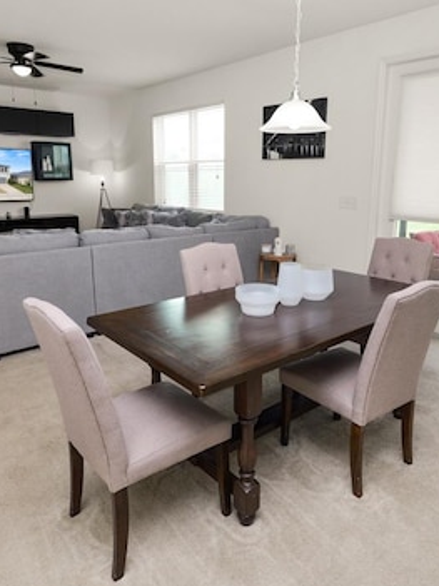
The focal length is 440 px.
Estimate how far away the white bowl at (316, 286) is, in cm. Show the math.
Edges: (318, 268), (318, 301)
Physical size ≈ 16.7 cm
Size in pixels = 301 - 268 = 33 px
Depth = focal length * physical size / size in pixels = 440 * 16.7 / 33 = 222.7 cm
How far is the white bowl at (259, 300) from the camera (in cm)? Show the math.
Edges: (235, 299), (279, 299)
Physical size ≈ 20.0 cm
Size in pixels = 279 - 235 = 44 px
Depth = focal length * physical size / size in pixels = 440 * 20.0 / 44 = 200.0 cm
